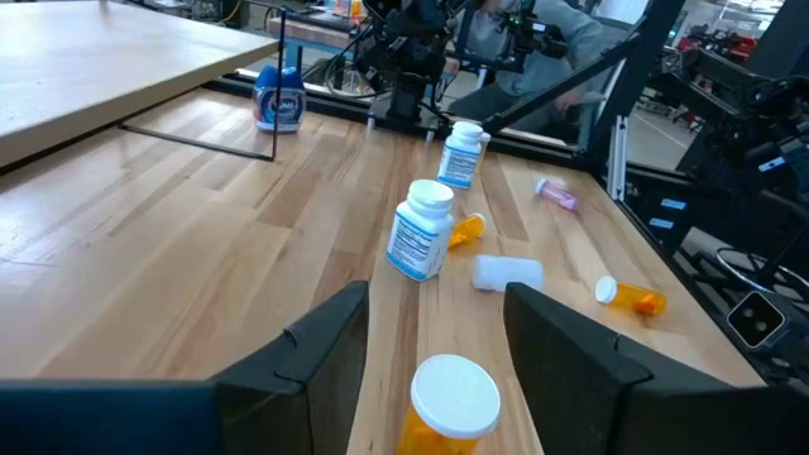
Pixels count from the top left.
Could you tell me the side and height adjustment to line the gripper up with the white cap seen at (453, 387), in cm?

right: 1.3 / down: 8.8

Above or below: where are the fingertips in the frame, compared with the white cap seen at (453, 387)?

above

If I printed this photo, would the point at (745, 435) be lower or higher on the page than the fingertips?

lower

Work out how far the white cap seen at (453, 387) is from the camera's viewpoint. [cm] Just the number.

20.5

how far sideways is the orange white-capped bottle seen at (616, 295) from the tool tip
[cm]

right: 19.8

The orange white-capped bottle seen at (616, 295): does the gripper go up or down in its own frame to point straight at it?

down

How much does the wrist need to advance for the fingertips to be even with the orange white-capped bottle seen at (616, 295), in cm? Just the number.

26.5

